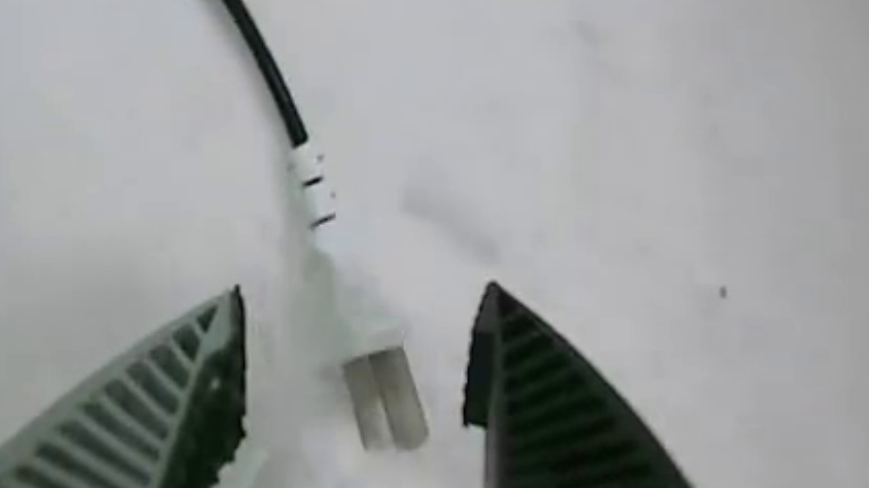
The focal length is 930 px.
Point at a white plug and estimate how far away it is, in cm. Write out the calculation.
Pixel: (359, 326)
Edge pixels: (290, 165), (411, 447)
Apparent size = sqrt((411 - 290)^2 + (447 - 165)^2) = 307 px
True size ≈ 5.7 cm
Depth = focal length * true size / apparent size = 930 * 5.7 / 307 = 17.3 cm
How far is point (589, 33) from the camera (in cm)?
16.1
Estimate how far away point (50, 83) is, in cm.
18.2
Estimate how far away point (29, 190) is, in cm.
18.4
